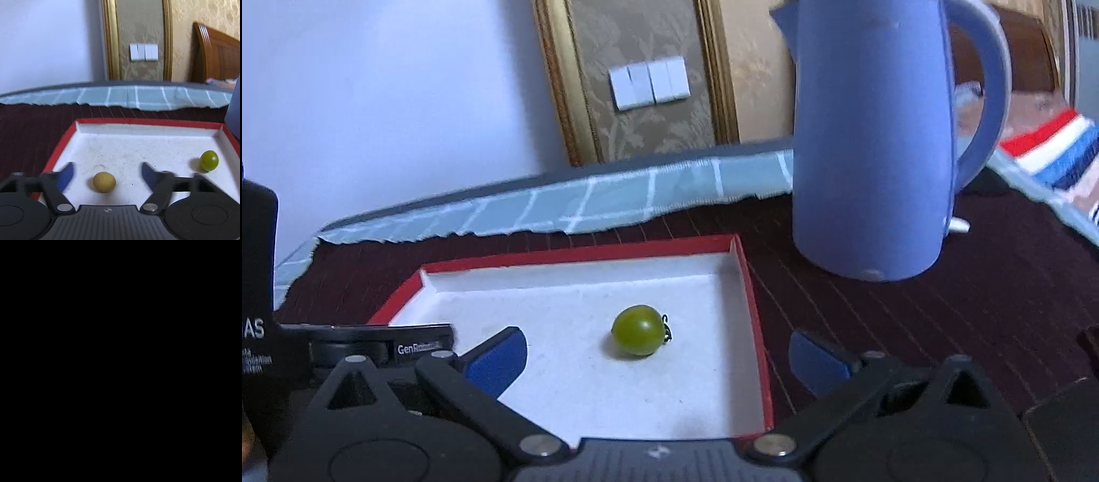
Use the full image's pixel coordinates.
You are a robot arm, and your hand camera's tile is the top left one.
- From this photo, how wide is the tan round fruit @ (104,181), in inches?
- Close to 1.2 inches.
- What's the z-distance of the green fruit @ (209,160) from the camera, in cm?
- It's roughly 18.2 centimetres from the lens.
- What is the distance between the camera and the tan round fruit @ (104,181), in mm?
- Its depth is about 181 millimetres.
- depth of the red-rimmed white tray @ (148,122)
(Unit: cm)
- Roughly 27.1 centimetres.
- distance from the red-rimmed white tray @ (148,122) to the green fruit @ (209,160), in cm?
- I get 13.3 centimetres.
